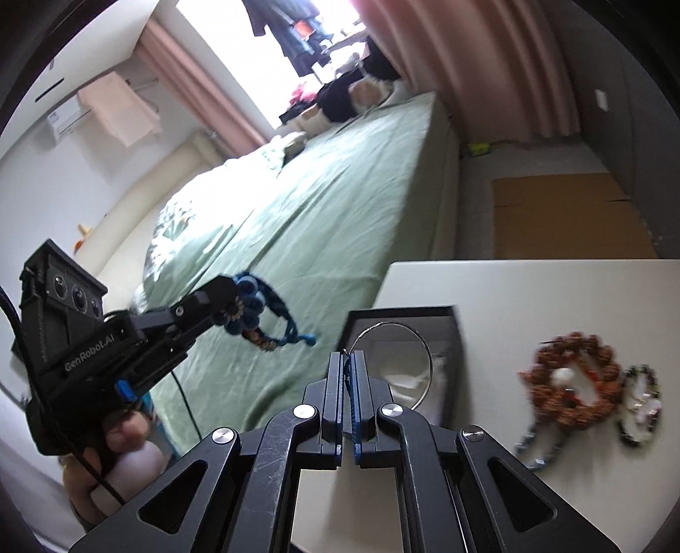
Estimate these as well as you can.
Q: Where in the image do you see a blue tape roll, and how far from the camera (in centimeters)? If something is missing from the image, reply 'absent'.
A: absent
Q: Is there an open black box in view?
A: yes
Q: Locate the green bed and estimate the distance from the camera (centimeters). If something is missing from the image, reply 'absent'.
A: (319,191), 70 cm
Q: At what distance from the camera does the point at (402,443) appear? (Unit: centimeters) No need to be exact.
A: 6 cm
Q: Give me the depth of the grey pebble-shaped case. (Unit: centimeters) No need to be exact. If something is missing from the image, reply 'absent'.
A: absent
